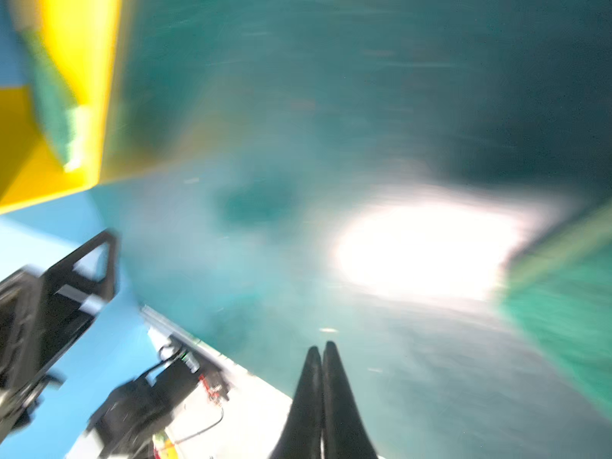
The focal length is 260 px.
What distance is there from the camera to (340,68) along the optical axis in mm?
125

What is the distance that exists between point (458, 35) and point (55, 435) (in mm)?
955

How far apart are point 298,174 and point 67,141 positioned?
0.43 m

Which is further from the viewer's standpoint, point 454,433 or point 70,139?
point 70,139

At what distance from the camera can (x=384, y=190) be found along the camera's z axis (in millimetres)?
136

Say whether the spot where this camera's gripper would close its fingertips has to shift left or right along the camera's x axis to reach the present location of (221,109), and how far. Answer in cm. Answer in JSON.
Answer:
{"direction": "left", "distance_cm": 6.8}

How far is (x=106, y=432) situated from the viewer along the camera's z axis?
0.40 m

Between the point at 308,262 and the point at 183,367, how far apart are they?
0.42 m

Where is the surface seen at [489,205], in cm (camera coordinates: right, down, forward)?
(8.0, -1.0, 10.8)

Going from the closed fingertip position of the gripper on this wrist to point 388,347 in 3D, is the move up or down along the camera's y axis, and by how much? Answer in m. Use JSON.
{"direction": "down", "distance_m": 0.032}

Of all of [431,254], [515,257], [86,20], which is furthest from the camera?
[86,20]

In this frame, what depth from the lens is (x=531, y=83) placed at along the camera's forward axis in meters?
0.08

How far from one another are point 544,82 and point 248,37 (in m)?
0.15

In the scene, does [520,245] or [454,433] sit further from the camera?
[454,433]

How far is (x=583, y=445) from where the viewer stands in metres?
0.13

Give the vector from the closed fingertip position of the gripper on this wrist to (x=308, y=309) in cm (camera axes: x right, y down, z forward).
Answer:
(-0.1, 2.0, 12.8)

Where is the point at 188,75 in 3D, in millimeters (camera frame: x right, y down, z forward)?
(-95, -117, 205)

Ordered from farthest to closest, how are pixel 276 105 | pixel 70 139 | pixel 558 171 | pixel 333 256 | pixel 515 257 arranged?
pixel 70 139 > pixel 333 256 > pixel 276 105 > pixel 515 257 > pixel 558 171

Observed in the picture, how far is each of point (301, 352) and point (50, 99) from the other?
473 millimetres

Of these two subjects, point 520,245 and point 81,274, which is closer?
point 520,245

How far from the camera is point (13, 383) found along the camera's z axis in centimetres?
19.6

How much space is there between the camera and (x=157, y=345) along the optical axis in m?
0.75

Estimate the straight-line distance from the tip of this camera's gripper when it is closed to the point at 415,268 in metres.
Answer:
0.08

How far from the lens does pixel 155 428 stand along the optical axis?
43.4 centimetres

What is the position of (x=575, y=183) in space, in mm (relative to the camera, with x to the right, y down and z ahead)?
(98, -16, 88)

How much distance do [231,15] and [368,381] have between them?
26.3cm

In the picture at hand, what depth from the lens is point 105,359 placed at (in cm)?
69.4
